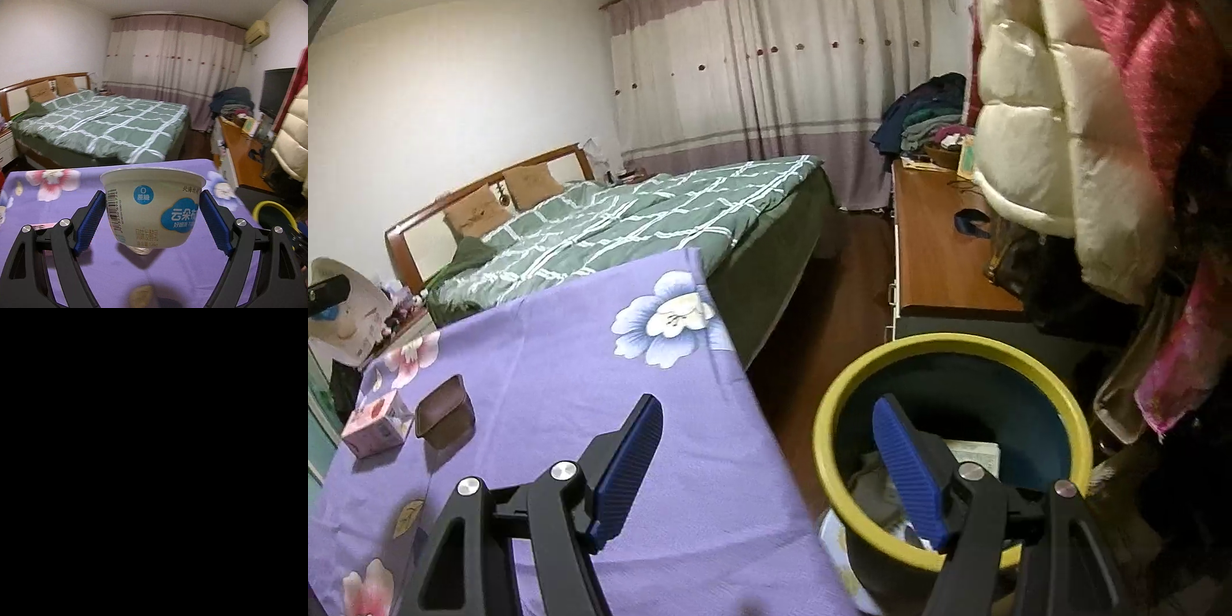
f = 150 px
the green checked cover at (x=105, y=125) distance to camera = 1118 mm.
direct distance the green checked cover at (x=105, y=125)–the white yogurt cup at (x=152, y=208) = 1135 mm.
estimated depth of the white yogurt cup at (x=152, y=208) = 85 mm.
